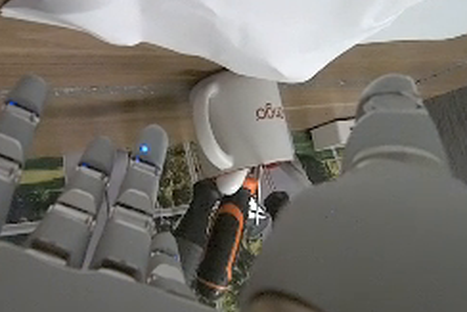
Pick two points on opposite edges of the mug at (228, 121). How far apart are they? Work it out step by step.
Actual span ≈ 8.6 cm
Endpoints: (196, 128), (282, 110)
Apparent span = √((282 − 196)² + (128 − 110)²) = 88 px
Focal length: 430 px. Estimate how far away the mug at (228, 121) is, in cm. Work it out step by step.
Depth = focal length × actual span ÷ apparent span = 430 × 8.6 ÷ 88 = 42.0 cm
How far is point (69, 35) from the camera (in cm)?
27.1
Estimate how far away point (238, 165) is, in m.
0.38
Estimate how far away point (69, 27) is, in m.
0.26
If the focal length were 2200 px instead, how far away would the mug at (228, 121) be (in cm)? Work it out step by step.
Depth = focal length × actual span ÷ apparent span = 2200 × 8.6 ÷ 88 = 215.0 cm
